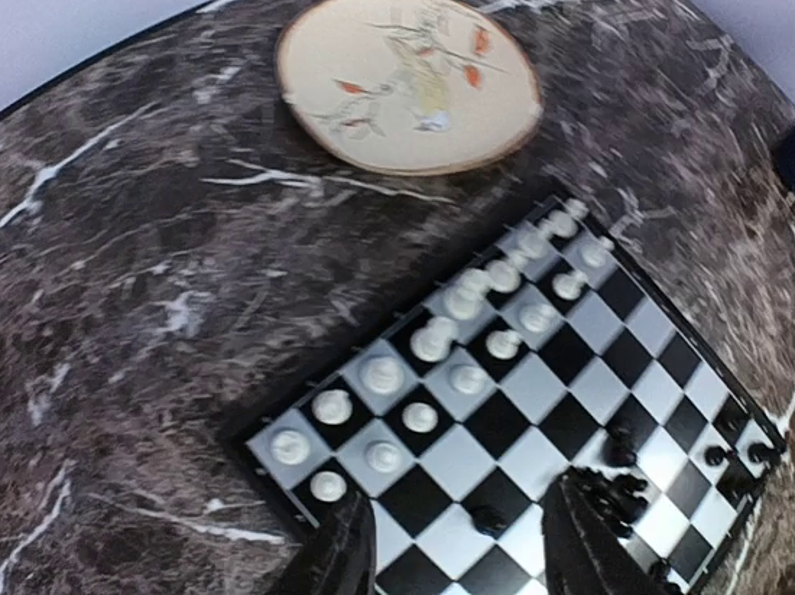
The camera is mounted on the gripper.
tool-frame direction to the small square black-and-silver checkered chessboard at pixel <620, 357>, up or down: Down
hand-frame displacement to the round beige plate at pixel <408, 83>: Left: 35mm, then up: 56mm, then forward: 323mm
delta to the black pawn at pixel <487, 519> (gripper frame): Right: 18mm, then down: 142mm, then forward: 98mm
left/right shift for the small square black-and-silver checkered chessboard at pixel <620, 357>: Right: 108mm
